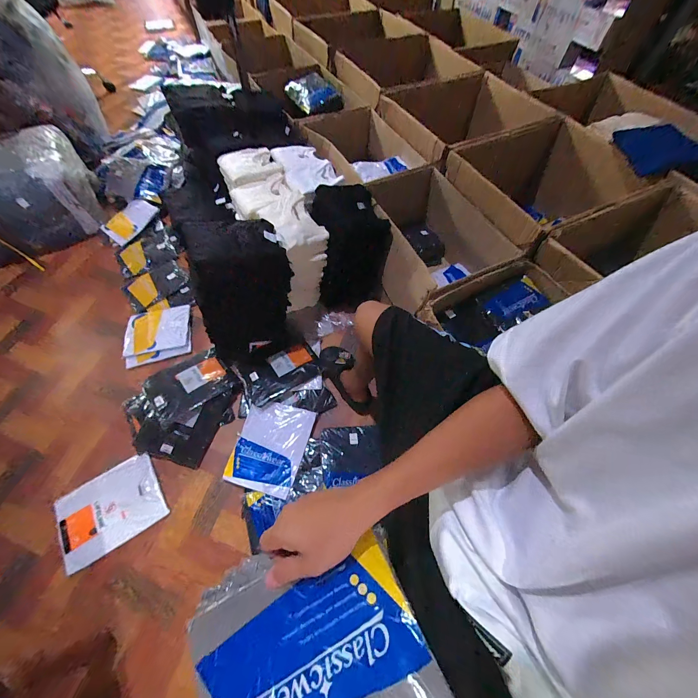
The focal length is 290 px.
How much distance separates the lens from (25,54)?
1.418m

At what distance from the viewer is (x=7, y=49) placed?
53.93 inches

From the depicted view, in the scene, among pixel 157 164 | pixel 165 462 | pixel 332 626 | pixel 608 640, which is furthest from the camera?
pixel 157 164

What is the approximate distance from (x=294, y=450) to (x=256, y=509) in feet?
0.613

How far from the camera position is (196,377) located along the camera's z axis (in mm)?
1004

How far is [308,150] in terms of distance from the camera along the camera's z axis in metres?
1.287

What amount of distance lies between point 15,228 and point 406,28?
224.2 cm

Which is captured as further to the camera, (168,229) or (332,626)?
(168,229)

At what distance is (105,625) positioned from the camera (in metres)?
0.735

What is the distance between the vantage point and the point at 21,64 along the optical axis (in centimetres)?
140.6

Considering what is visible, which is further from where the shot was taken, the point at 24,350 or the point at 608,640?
the point at 24,350

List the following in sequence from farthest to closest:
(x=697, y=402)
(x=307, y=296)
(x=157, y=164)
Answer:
(x=157, y=164) → (x=307, y=296) → (x=697, y=402)

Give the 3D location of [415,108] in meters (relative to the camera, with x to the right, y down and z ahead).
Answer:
(0.305, -1.104, 1.347)

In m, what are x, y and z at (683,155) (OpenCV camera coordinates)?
(1.398, -0.809, 1.227)

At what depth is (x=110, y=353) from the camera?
44.94 inches

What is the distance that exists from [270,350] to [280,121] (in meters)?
1.063

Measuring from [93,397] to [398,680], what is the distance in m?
1.209

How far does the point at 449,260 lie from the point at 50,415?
5.396 feet

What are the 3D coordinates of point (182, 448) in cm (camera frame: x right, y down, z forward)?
(-52.2, 31.1, 92.1)

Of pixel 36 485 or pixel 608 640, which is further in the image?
pixel 36 485

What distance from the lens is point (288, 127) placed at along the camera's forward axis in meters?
1.343

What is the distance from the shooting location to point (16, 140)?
4.072ft

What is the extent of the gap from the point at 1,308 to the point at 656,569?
76.23 inches
